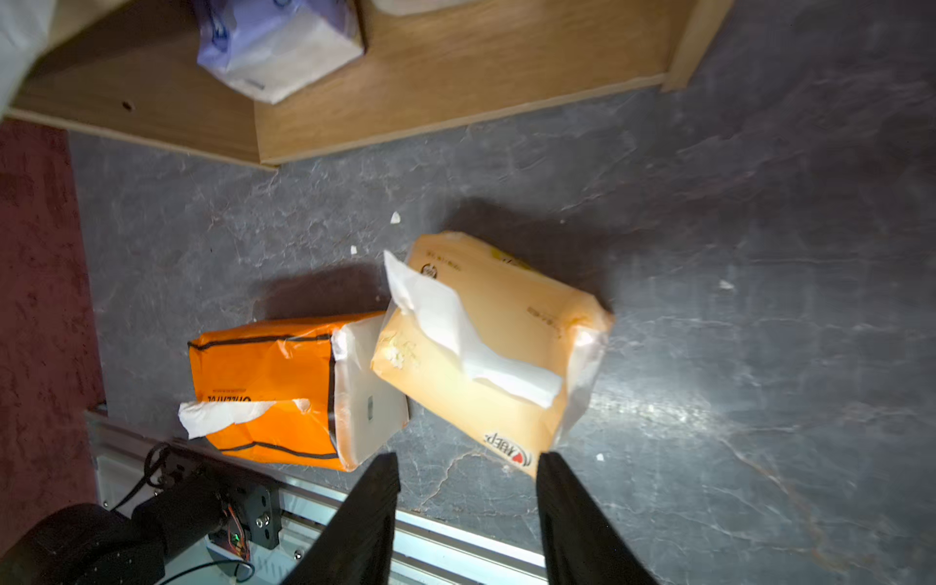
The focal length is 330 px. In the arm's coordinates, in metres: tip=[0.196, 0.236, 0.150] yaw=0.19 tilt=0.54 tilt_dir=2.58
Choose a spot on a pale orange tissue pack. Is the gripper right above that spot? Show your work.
Pale orange tissue pack: at (521, 340)
Spot straight below the gripper: (547, 345)
Gap right in the picture ≈ -0.004 m
Gap up in the picture ≈ 0.017 m
Picture right, in the arm's axes = (cos(yaw), sin(yaw)) = (cos(0.19), sin(0.19)) = (0.982, 0.189)
Picture up, in the arm's axes = (-sin(yaw), cos(yaw)) = (-0.189, 0.982)
Move = gap right × picture right + gap up × picture up = -0.004 × (0.982, 0.189) + 0.017 × (-0.189, 0.982) = (-0.007, 0.016) m
Goal = tip + move = (0.196, 0.236) + (-0.007, 0.016) = (0.189, 0.252) m
Distance to move = √((-0.007)² + 0.016²) = 0.017 m
Lined up (within 0.02 m)? 0.017 < 0.02, so yes
